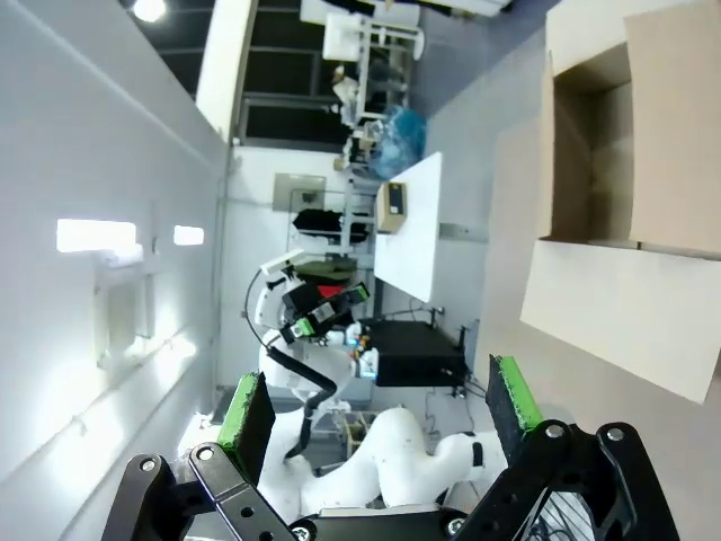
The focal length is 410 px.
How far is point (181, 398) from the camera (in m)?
3.27
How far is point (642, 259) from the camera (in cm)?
35.3
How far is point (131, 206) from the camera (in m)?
2.36
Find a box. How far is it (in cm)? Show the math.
Pixel: (391, 200)
Endpoints: (391, 183), (391, 232)
Span in pixels = 232 - 183 = 49 px
Real span ~ 23.4 cm
Depth = focal length * real span / span in pixels = 410 * 23.4 / 49 = 195.8 cm
